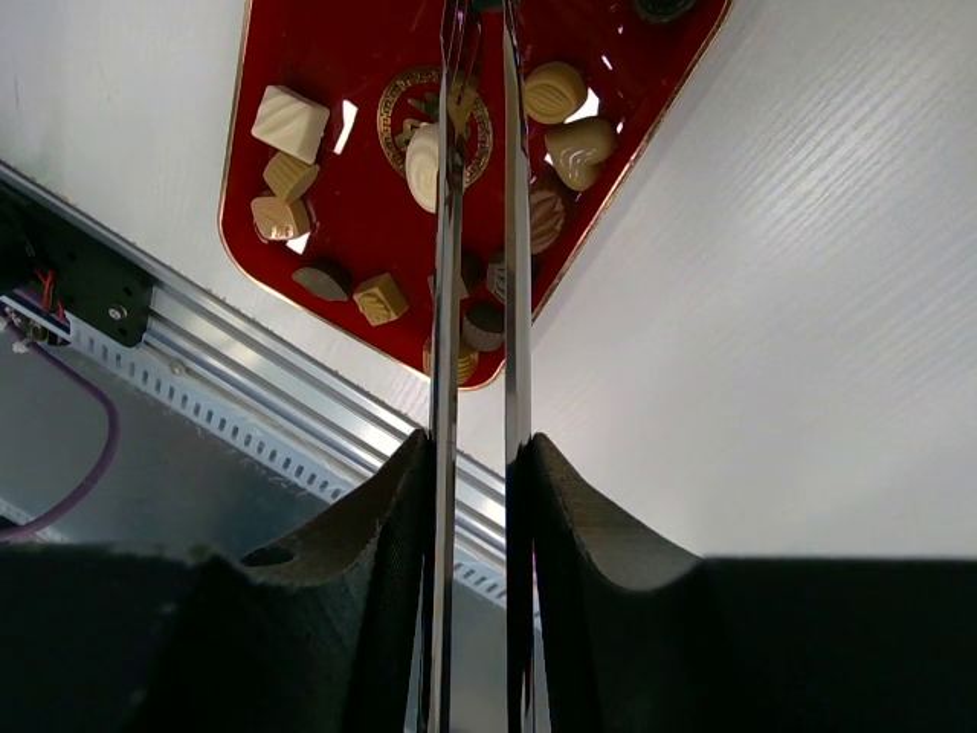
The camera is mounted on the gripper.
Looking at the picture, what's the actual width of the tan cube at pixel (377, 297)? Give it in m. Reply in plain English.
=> My estimate is 0.024 metres.
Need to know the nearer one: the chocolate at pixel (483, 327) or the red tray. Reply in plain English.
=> It looks like the red tray is nearer.
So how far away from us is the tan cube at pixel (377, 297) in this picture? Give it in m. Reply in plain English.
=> Somewhere near 0.311 metres.
